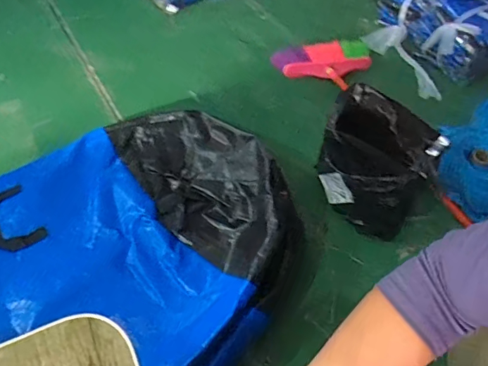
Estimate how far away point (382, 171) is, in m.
0.92
